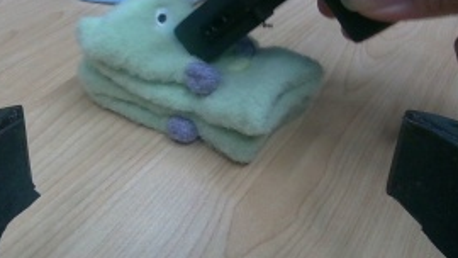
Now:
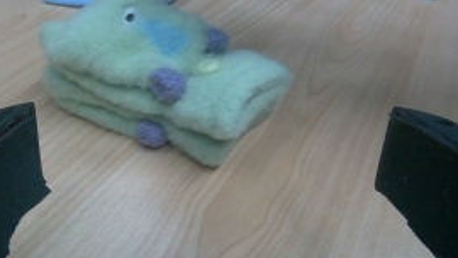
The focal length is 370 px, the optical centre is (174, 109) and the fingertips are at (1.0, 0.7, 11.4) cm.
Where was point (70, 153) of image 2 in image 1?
[102, 146]
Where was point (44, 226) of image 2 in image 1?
[76, 216]
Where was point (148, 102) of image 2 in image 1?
[179, 99]
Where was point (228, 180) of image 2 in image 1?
[259, 177]
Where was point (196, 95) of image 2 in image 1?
[226, 92]
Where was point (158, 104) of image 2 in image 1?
[189, 101]
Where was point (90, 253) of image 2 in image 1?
[120, 244]
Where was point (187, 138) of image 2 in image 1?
[217, 134]
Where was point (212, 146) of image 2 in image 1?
[243, 142]
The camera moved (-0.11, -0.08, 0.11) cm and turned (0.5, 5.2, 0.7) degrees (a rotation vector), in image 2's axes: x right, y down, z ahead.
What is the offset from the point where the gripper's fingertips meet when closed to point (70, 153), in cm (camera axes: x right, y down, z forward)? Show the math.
In image 1: (102, 146)
Lens distortion: small
With the camera's turn undone = (102, 146) rotated by (-0.5, -5.2, -0.7) degrees = (67, 151)
Shift in x = 67 - 70 = -3 px, too small to triangulate
Depth by eye ≈ 17.6 cm
Right of the camera = (x - centre x) × depth / focal length = (70 - 174) × 17.6 / 370 = -4.9 cm
Down from the camera = (y - centre y) × depth / focal length = (153 - 109) × 17.6 / 370 = 2.1 cm
Offset = (right, down, depth) - fingertips = (-4.9, 2.1, 17.6) - (1.0, 0.7, 11.4) = (-5.9, 1.4, 6.2) cm
Between the fingers? no
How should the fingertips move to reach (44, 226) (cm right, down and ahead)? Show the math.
In image 1: (76, 216)
Lens distortion: small
With the camera's turn undone = (76, 216) rotated by (-0.5, -5.2, -0.7) degrees = (40, 224)
Shift in x = 40 - 44 = -4 px, too small to triangulate
Depth by eye ≈ 14.4 cm
Right of the camera = (x - centre x) × depth / focal length = (44 - 174) × 14.4 / 370 = -5.1 cm
Down from the camera = (y - centre y) × depth / focal length = (226 - 109) × 14.4 / 370 = 4.6 cm
Offset = (right, down, depth) - fingertips = (-5.1, 4.6, 14.4) - (1.0, 0.7, 11.4) = (-6.1, 3.9, 3.0) cm
Between the fingers? no
